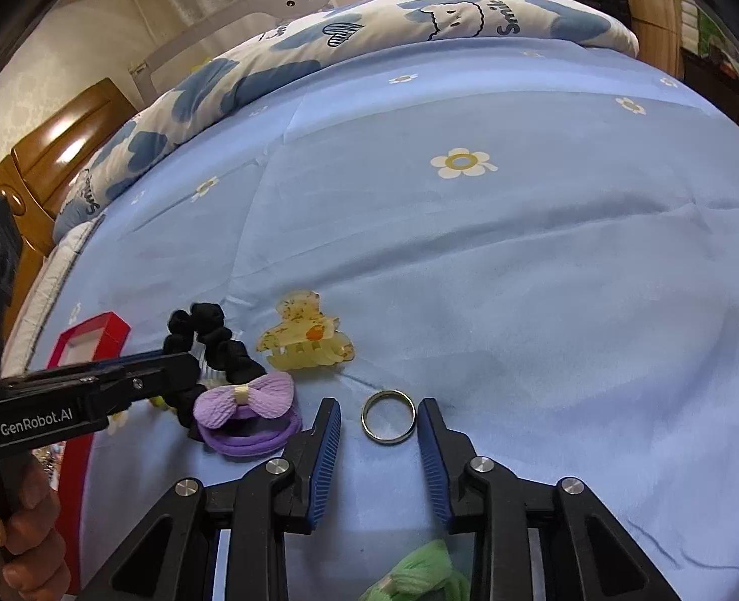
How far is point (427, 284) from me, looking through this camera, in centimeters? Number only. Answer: 15.7
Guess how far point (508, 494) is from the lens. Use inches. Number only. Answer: 2.3
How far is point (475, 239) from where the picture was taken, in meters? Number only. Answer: 0.166
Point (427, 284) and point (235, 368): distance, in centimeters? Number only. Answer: 10.8
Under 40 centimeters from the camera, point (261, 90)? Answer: No.
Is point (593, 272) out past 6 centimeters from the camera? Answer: Yes.
